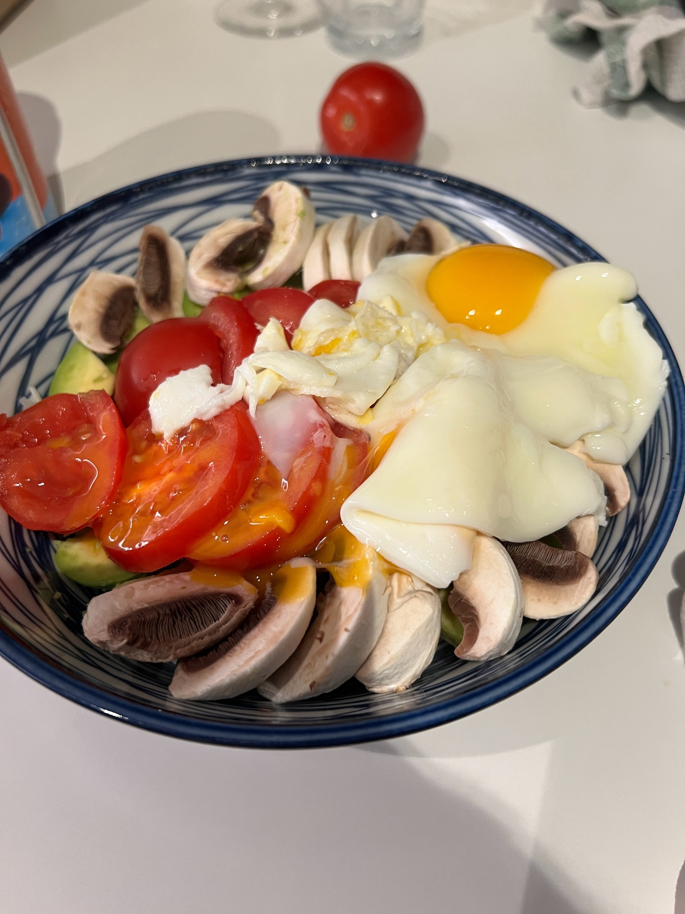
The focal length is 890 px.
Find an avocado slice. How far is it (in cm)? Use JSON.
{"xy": [88, 562], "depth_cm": 27.1}
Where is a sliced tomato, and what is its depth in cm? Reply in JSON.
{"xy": [275, 491], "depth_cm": 26.6}
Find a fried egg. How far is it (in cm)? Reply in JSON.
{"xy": [500, 404], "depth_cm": 26.9}
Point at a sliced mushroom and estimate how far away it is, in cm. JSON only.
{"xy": [167, 615], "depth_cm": 24.6}
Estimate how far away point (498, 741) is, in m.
0.27
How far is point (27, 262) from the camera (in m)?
0.31
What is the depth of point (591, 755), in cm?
26.5
